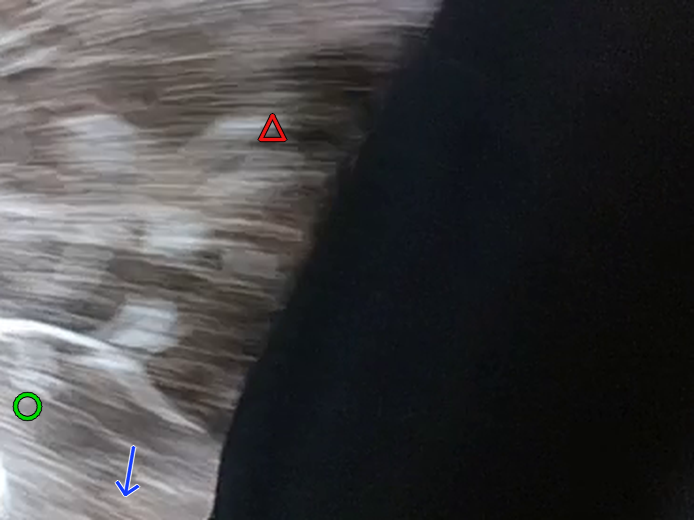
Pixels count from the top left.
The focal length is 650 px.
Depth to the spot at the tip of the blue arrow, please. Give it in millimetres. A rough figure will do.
roughly 229 mm
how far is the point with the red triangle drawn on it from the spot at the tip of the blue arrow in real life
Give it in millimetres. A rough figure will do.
roughly 151 mm
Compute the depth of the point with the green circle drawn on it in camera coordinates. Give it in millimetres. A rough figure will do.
roughly 199 mm
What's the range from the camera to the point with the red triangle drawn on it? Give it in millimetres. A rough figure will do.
roughly 223 mm
